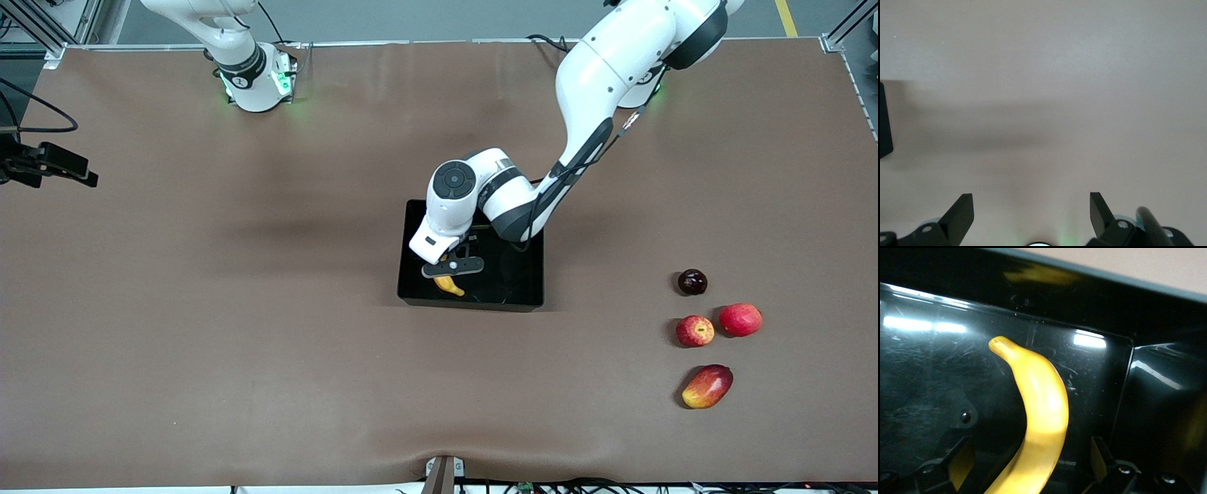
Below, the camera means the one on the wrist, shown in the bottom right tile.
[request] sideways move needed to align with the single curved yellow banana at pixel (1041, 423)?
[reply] Probably 0.007 meters right.
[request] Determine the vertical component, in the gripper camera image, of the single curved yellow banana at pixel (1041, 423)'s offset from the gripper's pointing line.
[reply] You need 0.023 meters up.
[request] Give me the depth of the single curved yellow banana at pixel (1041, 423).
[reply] Roughly 0.157 meters from the viewpoint.
